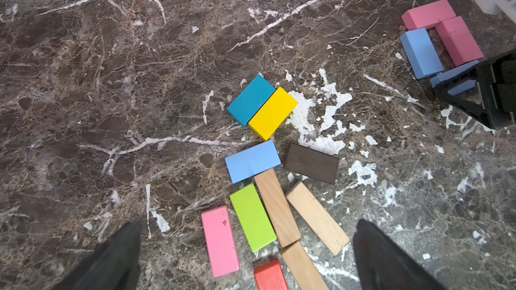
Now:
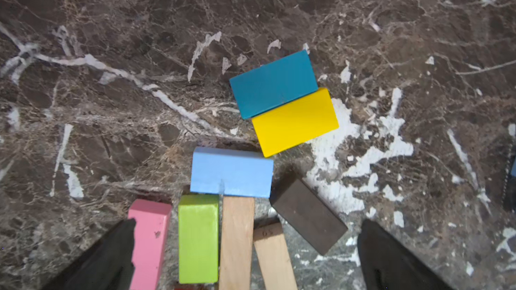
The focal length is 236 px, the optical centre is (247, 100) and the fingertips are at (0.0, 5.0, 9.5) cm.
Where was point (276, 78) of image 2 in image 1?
[250, 95]
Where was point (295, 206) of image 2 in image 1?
[298, 160]
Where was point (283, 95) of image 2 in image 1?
[259, 101]
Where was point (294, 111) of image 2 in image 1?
[269, 107]
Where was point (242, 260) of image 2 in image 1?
[285, 214]
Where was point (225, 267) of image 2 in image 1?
[277, 225]
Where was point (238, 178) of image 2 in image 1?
[257, 160]
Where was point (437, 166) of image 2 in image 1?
[372, 97]
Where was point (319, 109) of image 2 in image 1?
[282, 99]
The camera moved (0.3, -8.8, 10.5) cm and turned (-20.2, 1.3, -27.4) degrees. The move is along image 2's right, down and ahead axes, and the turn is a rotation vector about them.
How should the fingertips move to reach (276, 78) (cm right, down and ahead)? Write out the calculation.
Match in image 1: (250, 95)
Lens distortion: small
Corrected for the turn = (250, 95) rotated by (20.2, -1.3, 27.4) degrees = (268, 12)
Shift in y = 12 - 78 = -66 px
Pixels from centre = 12 - 100 = -88 px
Depth = (focal length × move down - pixels from centre × move ahead) / shift = (236 × (-8.8) - (-88) × 10.5) / (-66) = (-2076.8 - (-924)) / (-66) = -1152.8 / (-66) = 17.5 cm
Right of the camera = (x - centre x) × depth / focal length = (276 - 247) × 17.5 / 236 = 2.2 cm
Down from the camera = (y - centre y) × depth / focal length = (78 - 100) × 17.5 / 236 = -1.6 cm
Offset = (right, down, depth) - fingertips = (2.2, -1.6, 17.5) - (0.0, 5.0, 9.5) = (2.2, -6.6, 8.0) cm
Between the fingers? no
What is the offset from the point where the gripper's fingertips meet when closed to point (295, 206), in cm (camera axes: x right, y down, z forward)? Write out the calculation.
Match in image 1: (298, 160)
Lens distortion: small
Corrected for the turn = (298, 160) rotated by (20.2, -1.3, 27.4) degrees = (278, 93)
Shift in y = 93 - 206 = -113 px
Pixels from centre = 93 - 100 = -7 px
Depth = (focal length × move down - pixels from centre × move ahead) / shift = (236 × (-8.8) - (-7) × 10.5) / (-113) = (-2076.8 - (-73.5)) / (-113) = -2003.3 / (-113) = 17.7 cm
Right of the camera ≈ 3.6 cm
Down from the camera ≈ 7.5 cm
Offset = (right, down, depth) - fingertips = (3.6, 7.5, 17.7) - (0.0, 5.0, 9.5) = (3.6, 2.5, 8.2) cm
Between the fingers? no
